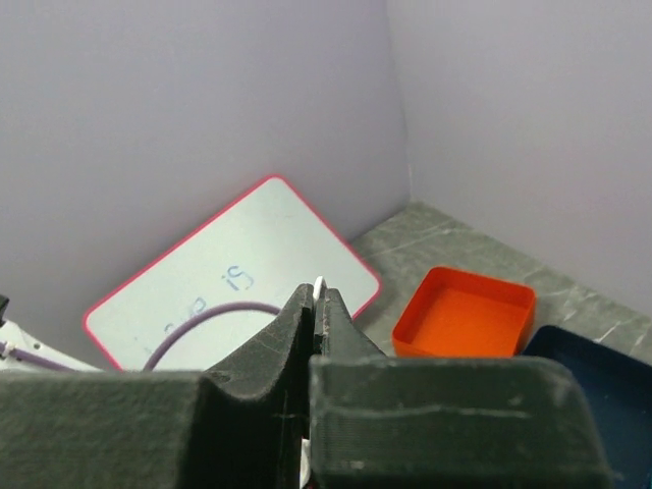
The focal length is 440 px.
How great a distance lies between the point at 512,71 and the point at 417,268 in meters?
0.40

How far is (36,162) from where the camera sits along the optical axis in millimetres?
626

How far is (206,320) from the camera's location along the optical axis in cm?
73.1

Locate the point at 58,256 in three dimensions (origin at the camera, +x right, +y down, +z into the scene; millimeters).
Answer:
(-417, 18, 695)

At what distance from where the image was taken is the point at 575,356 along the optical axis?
642mm

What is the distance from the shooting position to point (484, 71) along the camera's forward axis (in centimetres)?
71.8

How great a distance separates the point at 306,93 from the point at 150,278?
0.43 metres

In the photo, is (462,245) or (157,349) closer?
(157,349)

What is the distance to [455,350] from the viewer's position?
0.71 metres

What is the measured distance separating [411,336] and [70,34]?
669 millimetres

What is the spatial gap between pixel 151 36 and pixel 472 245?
0.68 metres

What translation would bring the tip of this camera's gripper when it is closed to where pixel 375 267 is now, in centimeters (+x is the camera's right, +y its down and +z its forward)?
(10.5, 3.0, 77.0)

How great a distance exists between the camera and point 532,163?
72.8 cm

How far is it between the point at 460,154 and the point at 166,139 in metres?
0.54

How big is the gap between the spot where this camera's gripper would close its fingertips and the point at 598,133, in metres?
0.62

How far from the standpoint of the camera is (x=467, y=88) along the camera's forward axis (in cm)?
76.7

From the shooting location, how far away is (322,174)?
0.91m

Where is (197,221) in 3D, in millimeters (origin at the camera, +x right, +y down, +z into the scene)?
(-231, -41, 799)

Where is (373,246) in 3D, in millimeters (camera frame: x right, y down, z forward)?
(105, 3, 972)

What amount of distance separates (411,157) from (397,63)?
0.21m

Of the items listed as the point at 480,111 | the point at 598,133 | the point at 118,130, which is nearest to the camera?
the point at 598,133

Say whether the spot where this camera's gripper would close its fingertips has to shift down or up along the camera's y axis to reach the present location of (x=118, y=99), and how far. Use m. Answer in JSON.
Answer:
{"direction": "up", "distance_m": 0.230}

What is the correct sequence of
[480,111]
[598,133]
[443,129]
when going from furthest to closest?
1. [443,129]
2. [480,111]
3. [598,133]

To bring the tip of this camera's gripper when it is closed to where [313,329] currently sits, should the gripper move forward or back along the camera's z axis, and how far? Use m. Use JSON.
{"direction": "back", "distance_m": 0.038}

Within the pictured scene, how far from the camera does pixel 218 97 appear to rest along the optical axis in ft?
2.39

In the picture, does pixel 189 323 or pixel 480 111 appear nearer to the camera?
pixel 189 323

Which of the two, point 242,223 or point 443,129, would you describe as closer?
point 242,223
